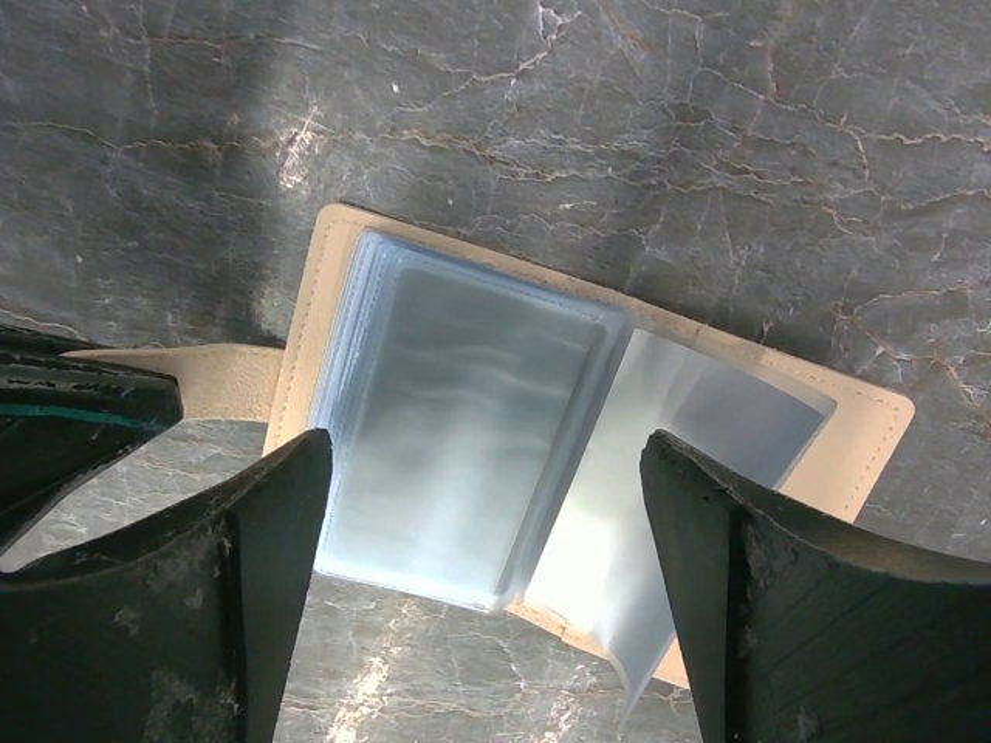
TCP lateral offset to the beige card holder near (867,441) = 114 mm to the right
TCP to the beige card holder near (867,441) along tool axis = 16 mm
